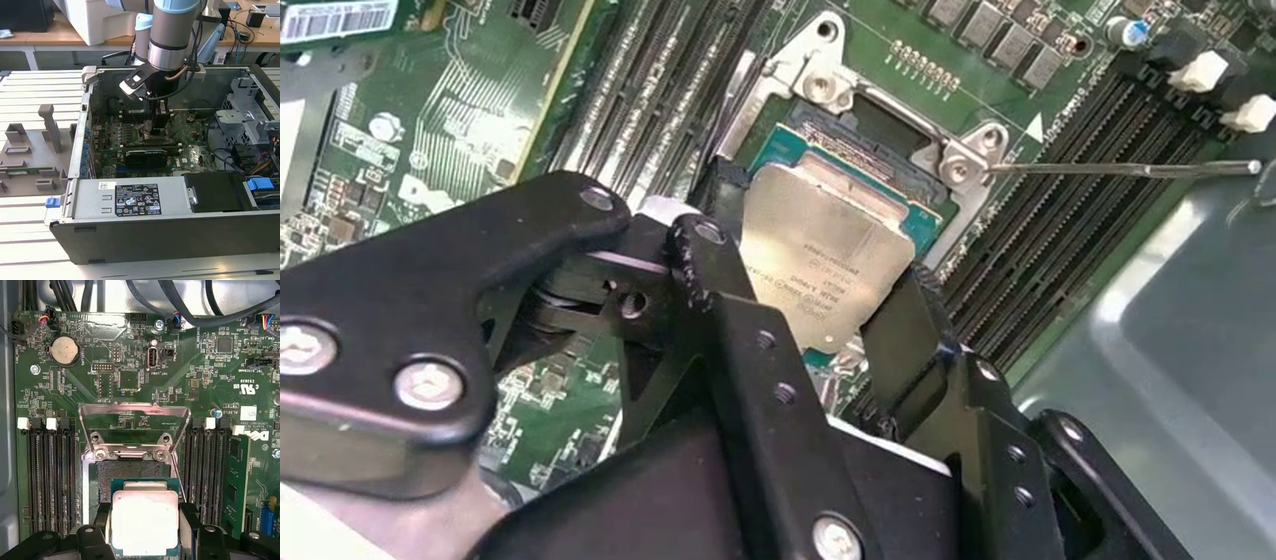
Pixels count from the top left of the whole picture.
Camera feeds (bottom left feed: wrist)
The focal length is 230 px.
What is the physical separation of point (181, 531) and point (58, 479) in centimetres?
10.2

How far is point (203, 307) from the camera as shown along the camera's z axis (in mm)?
192

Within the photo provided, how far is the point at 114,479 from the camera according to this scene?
15.1 centimetres

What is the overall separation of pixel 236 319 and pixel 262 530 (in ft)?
0.563

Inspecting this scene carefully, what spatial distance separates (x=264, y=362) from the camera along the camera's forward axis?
0.179 m

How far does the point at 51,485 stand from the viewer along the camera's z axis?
18.2 centimetres

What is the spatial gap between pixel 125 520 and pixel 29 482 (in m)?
0.086

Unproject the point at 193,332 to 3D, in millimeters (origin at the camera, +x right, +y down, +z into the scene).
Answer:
(41, -68, 181)

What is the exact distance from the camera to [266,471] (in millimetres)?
193

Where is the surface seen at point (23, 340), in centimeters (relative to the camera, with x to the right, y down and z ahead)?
(-8.9, -6.1, 17.2)

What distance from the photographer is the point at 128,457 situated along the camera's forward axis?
18.1cm

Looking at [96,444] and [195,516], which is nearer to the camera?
[195,516]

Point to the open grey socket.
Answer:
[127,474]

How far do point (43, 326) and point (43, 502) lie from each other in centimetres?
13.8

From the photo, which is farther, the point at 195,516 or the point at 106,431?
the point at 106,431

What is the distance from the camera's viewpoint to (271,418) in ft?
0.623

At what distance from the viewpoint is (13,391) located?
175 millimetres
